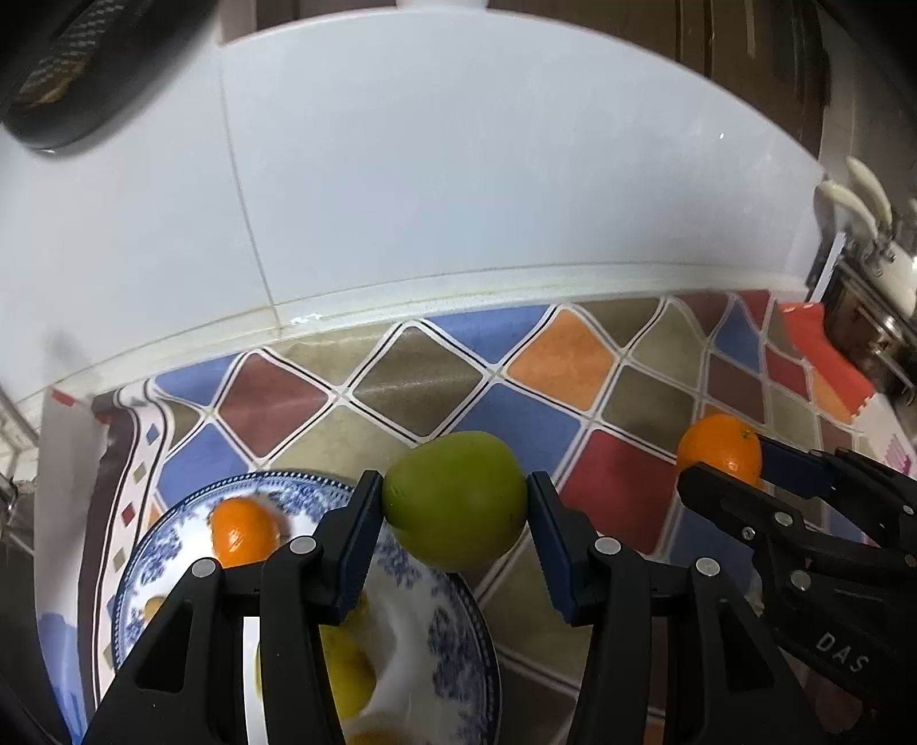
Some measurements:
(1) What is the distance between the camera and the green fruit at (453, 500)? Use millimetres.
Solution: 104 millimetres from the camera.
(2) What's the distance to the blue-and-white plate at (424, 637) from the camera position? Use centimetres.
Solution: Maybe 12.7 centimetres.
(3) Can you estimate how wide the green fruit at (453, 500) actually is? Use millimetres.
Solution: I'd estimate 47 millimetres.
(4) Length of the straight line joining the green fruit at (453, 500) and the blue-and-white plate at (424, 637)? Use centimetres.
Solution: About 7.9 centimetres apart.
